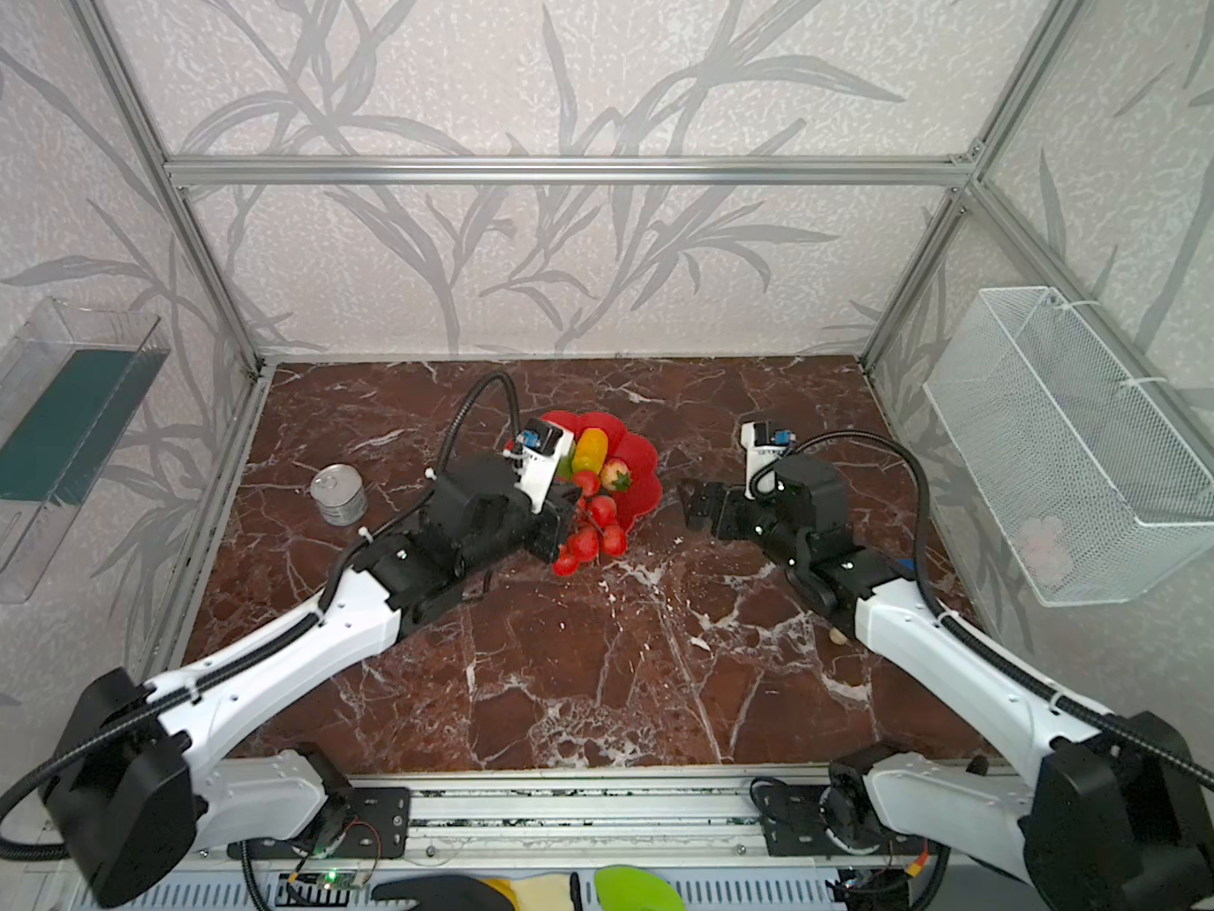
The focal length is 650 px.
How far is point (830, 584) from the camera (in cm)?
61.5
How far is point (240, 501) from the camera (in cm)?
104.5
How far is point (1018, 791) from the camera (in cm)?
51.6
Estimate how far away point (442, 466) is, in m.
0.575
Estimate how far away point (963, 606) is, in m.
0.938
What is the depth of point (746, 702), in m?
0.847
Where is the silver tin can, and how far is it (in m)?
(338, 490), 0.988 m
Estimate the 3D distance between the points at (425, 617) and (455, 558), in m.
0.056
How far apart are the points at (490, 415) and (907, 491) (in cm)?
70.5
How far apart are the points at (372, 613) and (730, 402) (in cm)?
83.9
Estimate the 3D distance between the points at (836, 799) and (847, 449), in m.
0.601
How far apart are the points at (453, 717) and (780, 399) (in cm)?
78.1
